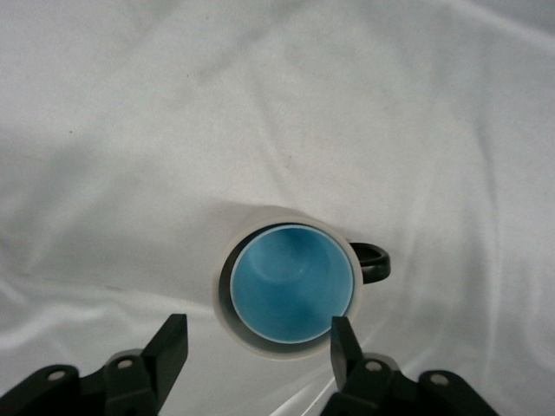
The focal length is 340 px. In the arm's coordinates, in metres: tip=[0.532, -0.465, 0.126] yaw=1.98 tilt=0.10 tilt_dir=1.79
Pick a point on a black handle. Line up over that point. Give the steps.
Black handle: at (375, 260)
Spot straight below the gripper: (254, 272)
Offset right in the image ≈ 0.094 m
Offset up in the image ≈ 0.013 m
Image right, in the arm's axes = (cos(yaw), sin(yaw)) = (cos(1.98), sin(1.98)) = (-0.398, 0.917)
Image up, in the arm's axes = (-sin(yaw), cos(yaw)) = (-0.917, -0.398)
Move = offset right × image right + offset up × image up = 0.094 × (-0.398, 0.917) + 0.013 × (-0.917, -0.398) = (-0.049, 0.081) m
New position = tip + move = (0.532, -0.465) + (-0.049, 0.081) = (0.483, -0.384) m
Length of the move = √((-0.049)² + 0.081²) = 0.095 m
Already lined up (within 0.02 m)? 0.095 ≥ 0.02, so no
